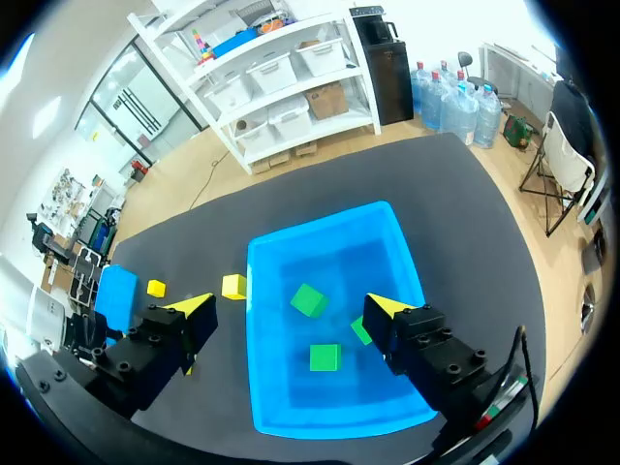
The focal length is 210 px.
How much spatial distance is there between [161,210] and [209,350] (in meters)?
2.508

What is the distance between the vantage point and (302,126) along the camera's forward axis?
1363 millimetres

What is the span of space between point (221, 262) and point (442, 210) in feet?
1.213

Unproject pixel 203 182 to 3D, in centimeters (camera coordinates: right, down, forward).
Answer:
(-100.3, -46.5, 200.5)

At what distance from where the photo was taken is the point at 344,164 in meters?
0.353

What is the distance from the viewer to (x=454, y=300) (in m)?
0.176

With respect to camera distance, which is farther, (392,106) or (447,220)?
(392,106)

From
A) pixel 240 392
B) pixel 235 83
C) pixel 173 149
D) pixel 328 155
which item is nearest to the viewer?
pixel 240 392

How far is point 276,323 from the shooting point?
0.234 metres

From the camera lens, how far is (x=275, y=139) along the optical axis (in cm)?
150.1

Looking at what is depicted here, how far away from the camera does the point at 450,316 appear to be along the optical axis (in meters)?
0.169

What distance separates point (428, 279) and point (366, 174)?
0.195m

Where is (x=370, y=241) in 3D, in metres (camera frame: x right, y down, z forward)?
(0.094, 0.020, 0.253)

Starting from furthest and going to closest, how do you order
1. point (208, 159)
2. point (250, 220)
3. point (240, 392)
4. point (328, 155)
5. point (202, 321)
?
point (208, 159)
point (328, 155)
point (250, 220)
point (240, 392)
point (202, 321)

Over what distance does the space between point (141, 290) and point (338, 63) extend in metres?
1.477

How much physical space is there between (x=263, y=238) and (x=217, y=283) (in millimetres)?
156

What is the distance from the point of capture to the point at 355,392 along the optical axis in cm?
16.8

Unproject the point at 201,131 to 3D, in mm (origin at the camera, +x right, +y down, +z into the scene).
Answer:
(-1667, -1655, 3026)

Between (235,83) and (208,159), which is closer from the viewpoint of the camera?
(235,83)

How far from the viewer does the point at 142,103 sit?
2.351 meters

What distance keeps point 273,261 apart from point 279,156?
149.0 cm

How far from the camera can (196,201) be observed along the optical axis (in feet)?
6.206

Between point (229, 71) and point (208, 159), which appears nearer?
point (229, 71)
